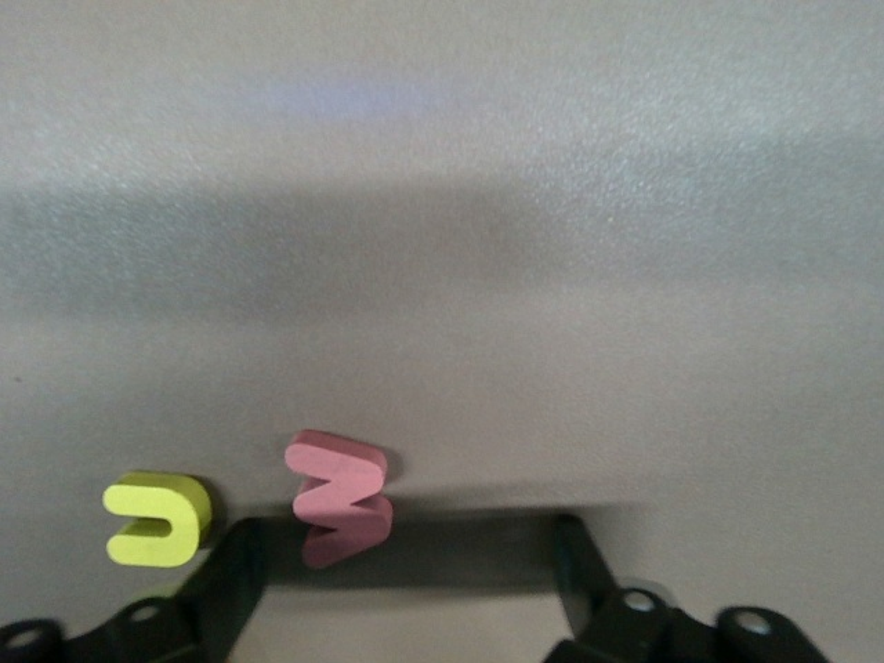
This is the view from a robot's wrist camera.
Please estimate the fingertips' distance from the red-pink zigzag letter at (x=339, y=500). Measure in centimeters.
Around 3.6 cm.
